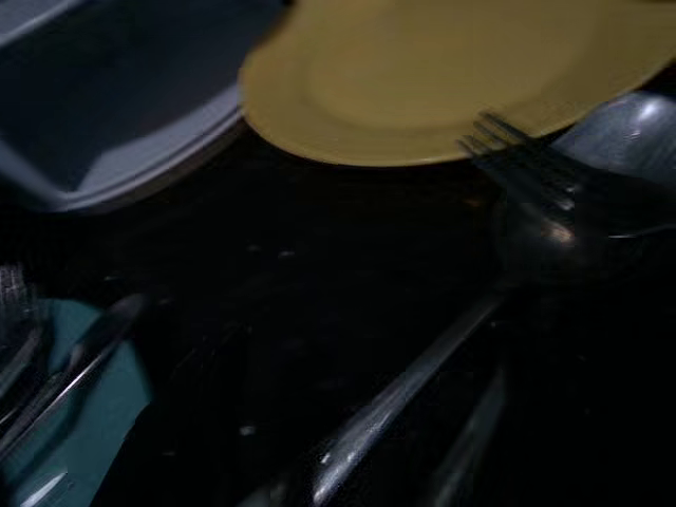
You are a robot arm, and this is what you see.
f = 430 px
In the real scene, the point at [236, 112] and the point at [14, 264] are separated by 14.2 cm, point to point.
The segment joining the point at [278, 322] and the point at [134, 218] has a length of 12.9 cm.
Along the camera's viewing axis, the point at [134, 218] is 23.8 cm out.
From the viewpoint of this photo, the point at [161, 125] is 25.4 cm away.
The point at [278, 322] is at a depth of 16.1 cm.
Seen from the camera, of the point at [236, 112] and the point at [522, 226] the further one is the point at [236, 112].
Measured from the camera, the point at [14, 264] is 21.8 cm away.
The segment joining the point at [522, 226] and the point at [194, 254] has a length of 14.7 cm.
